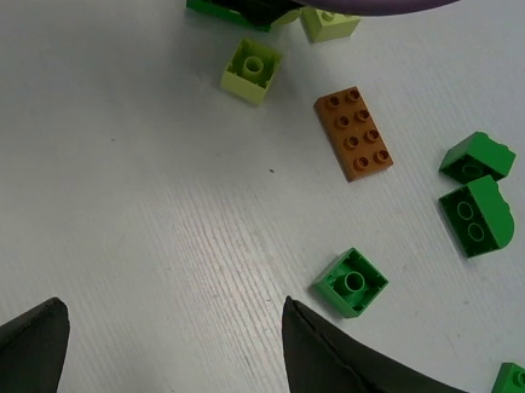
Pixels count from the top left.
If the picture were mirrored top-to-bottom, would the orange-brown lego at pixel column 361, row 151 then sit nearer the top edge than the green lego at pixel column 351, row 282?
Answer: no
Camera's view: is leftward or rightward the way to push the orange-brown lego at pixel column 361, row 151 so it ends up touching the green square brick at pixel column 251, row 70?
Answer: leftward
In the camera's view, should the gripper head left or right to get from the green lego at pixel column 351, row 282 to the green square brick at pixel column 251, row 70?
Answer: left
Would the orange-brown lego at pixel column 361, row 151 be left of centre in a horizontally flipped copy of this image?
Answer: yes
